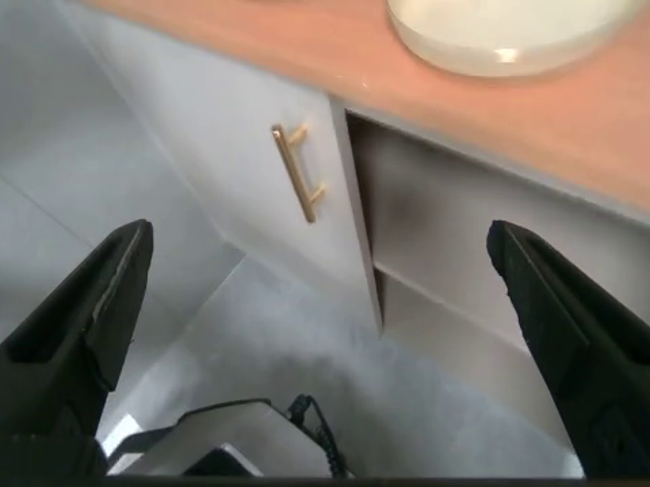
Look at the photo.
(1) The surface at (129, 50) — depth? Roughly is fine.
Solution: Roughly 20 inches.
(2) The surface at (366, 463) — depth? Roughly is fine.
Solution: Roughly 35 inches.
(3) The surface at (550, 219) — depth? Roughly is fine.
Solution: Roughly 24 inches.
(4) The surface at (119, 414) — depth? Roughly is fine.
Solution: Roughly 41 inches.
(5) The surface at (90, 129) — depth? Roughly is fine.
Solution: Roughly 26 inches.
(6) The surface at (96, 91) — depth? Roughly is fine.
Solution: Roughly 25 inches.
